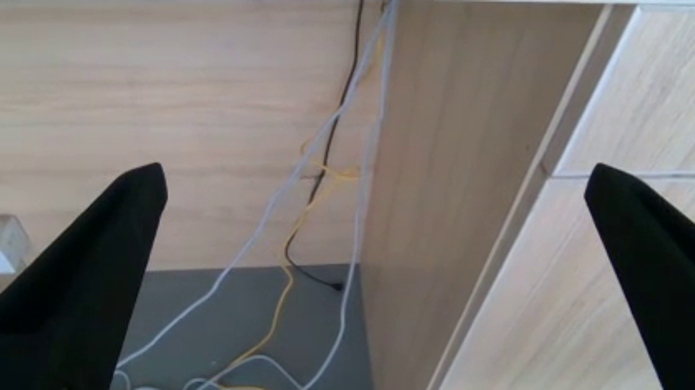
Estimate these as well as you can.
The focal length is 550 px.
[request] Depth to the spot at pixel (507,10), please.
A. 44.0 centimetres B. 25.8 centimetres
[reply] A.
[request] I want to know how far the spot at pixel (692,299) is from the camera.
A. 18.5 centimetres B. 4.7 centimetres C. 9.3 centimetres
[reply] C.
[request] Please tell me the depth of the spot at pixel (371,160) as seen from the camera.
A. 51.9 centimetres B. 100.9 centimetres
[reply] B.
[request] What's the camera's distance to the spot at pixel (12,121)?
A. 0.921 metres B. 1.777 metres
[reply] A.
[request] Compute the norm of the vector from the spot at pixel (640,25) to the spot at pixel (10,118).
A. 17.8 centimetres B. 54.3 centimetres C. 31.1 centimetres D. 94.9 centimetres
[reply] D.
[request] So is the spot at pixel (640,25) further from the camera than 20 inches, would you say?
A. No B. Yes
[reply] A.
